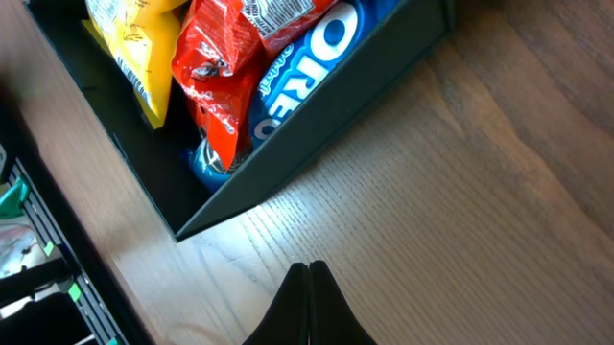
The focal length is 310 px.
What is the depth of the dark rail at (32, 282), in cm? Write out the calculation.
Physical size ≈ 2.8 cm
Opposite edges: (28, 268), (36, 292)
Size in the image = √((36 - 28)² + (292 - 268)²) = 25 px
Depth = focal length × physical size / size in the image = 310 × 2.8 / 25 = 34.7 cm
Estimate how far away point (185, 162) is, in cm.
21.9
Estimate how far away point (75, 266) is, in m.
0.369
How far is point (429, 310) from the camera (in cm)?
20.0
